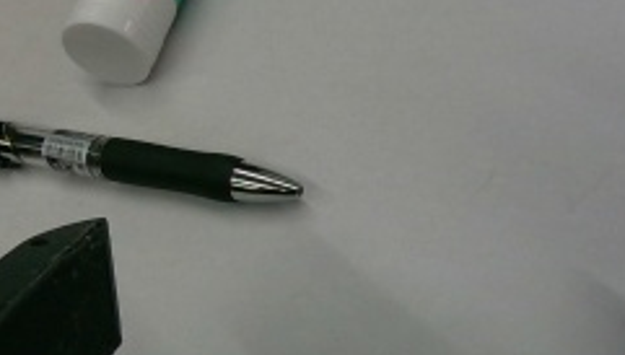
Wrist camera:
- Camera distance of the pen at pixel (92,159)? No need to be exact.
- 15 centimetres
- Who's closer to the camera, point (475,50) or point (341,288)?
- point (341,288)
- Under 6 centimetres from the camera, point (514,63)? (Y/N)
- N
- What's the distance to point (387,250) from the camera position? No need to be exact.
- 13 centimetres
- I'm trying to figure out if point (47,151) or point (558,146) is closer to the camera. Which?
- point (558,146)
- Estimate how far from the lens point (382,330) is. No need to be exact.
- 12 centimetres
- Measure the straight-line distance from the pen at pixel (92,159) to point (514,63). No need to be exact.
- 11 centimetres
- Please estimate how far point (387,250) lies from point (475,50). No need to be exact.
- 6 centimetres
